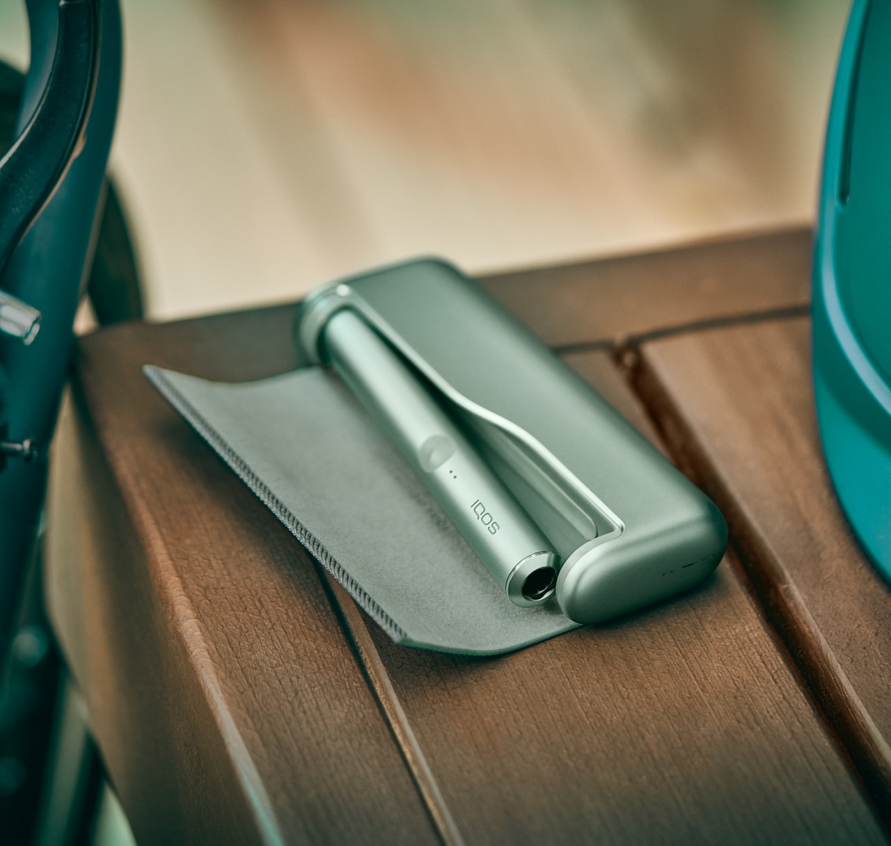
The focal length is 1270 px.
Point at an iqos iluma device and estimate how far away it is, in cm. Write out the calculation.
Position in the image: (515, 444)
Edges: (333, 284), (683, 591)
Apparent size = sqrt((683 - 333)^2 + (591 - 284)^2) = 466 px
Real size: about 11.2 cm
Distance = focal length * real size / apparent size = 1270 * 11.2 / 466 = 30.5 cm
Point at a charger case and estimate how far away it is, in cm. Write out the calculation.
Position in the image: (500, 419)
Edges: (148, 366), (709, 571)
Apparent size = sqrt((709 - 148)^2 + (571 - 366)^2) = 597 px
Real size: about 14.3 cm
Distance = focal length * real size / apparent size = 1270 * 14.3 / 597 = 30.4 cm
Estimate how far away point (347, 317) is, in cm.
33.6
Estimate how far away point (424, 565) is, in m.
0.295
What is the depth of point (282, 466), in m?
0.308
